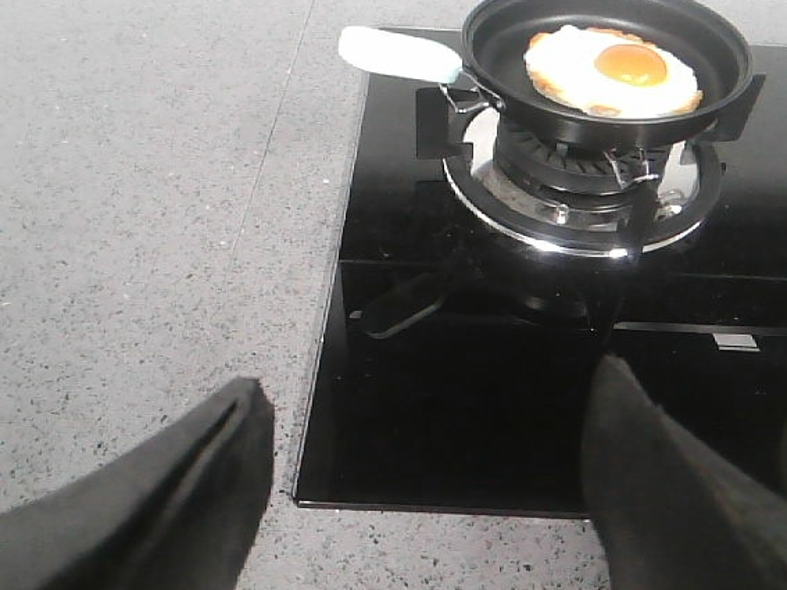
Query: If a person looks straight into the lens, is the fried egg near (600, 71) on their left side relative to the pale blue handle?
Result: yes
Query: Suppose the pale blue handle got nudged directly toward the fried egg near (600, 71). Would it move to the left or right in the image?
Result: right
